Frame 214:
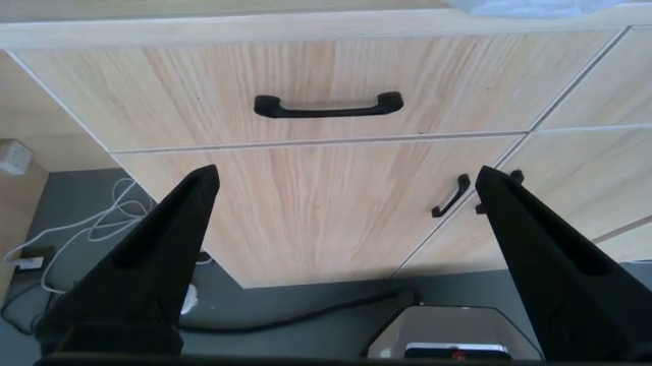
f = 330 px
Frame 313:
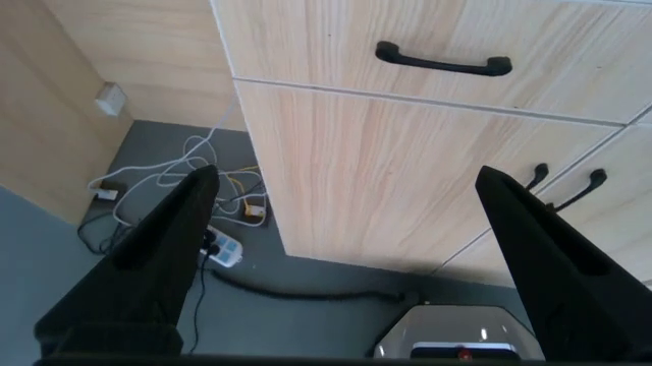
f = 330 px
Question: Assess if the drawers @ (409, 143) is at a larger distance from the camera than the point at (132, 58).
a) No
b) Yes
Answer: a

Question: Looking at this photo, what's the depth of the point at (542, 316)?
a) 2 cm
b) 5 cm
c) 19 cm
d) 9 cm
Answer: d

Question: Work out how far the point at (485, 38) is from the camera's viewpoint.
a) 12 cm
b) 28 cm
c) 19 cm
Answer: b

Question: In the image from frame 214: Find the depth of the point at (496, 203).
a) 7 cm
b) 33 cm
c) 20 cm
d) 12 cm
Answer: d

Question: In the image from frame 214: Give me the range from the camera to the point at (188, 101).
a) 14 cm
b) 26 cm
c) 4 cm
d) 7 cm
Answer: b

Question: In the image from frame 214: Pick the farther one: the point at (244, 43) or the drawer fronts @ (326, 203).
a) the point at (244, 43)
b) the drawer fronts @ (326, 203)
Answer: b

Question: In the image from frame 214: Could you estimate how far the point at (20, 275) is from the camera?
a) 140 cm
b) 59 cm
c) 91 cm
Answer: c

